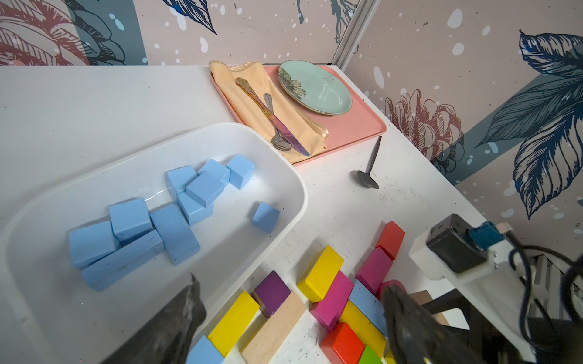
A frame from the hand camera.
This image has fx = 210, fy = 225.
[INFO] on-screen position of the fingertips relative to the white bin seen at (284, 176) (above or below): below
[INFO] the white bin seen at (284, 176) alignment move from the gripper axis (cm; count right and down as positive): (-1, 4)
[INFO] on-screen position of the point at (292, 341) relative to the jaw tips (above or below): below
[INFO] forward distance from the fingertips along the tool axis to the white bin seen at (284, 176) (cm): 19
